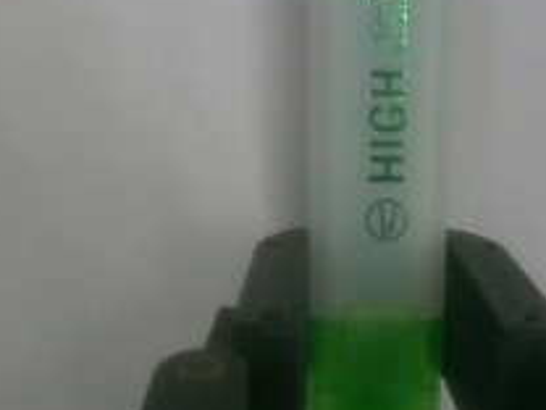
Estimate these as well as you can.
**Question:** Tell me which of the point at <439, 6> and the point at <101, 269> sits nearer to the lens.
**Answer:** The point at <439, 6>, it seems.

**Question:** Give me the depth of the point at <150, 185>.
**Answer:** 12.0 cm from the camera.

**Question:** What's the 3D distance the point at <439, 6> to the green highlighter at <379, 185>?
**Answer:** I get 2.6 cm.

